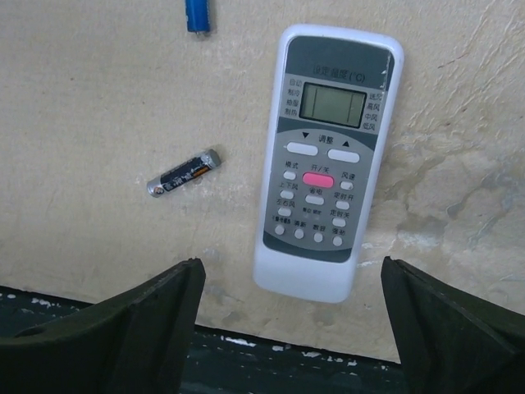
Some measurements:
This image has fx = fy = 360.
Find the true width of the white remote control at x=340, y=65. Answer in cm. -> 5.3 cm
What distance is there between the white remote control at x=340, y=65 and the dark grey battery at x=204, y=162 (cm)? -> 8.1 cm
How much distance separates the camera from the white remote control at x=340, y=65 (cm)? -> 15.0 cm
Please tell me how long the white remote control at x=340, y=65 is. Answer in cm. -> 13.1 cm
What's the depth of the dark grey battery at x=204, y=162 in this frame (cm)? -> 18.1 cm
